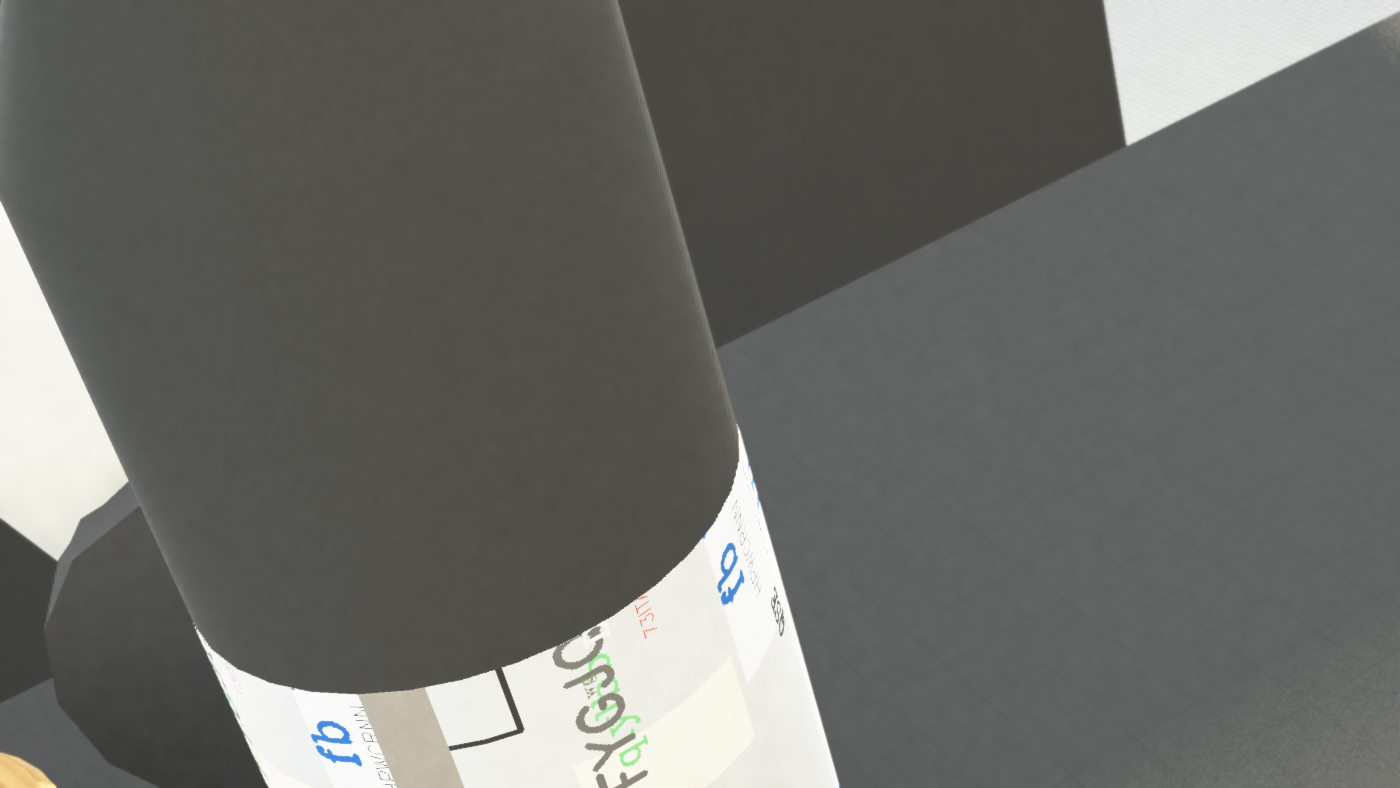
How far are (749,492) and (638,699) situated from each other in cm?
3.9

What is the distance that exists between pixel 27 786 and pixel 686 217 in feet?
2.389

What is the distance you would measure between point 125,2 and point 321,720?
106mm

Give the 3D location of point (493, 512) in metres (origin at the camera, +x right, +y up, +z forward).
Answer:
(-0.027, -0.016, 0.305)

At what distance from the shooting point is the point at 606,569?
31.7 cm

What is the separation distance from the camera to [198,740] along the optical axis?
0.424 m

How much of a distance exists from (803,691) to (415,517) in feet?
0.297

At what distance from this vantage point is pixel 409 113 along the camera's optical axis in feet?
0.914

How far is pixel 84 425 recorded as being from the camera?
0.402 meters

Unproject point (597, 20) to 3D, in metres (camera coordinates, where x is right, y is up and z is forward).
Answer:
(-0.013, 0.049, 0.300)

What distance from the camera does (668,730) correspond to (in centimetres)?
33.4

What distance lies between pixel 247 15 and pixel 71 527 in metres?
0.165

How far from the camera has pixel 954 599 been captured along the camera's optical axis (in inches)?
21.85

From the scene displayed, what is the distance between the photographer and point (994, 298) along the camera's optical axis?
665 mm

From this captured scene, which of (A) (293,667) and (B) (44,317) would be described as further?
(B) (44,317)

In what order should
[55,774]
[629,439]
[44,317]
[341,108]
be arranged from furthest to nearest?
[55,774] → [44,317] → [629,439] → [341,108]

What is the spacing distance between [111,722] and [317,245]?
0.170 m

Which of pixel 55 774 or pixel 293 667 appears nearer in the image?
pixel 293 667

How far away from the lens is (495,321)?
29.3cm

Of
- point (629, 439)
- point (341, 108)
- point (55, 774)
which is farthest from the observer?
point (55, 774)

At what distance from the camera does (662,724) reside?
0.333m

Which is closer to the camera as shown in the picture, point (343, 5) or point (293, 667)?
point (343, 5)

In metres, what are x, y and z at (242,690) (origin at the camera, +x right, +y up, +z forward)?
(-0.067, -0.043, 0.335)
